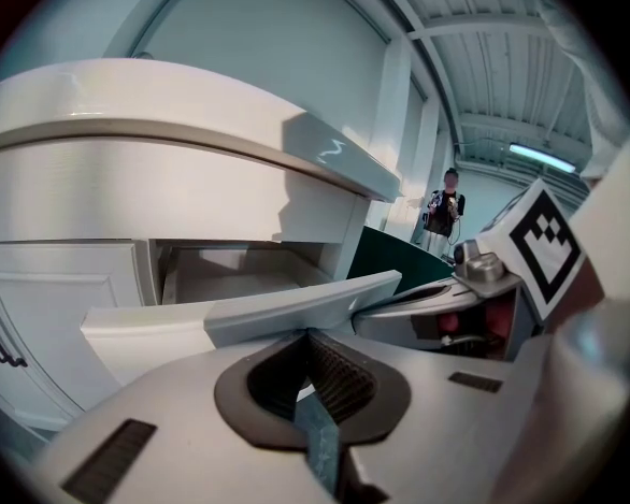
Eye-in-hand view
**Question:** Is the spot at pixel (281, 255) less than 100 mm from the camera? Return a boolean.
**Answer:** false

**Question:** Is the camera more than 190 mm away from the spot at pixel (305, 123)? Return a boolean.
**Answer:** false

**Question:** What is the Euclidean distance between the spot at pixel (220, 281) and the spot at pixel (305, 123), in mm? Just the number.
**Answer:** 269

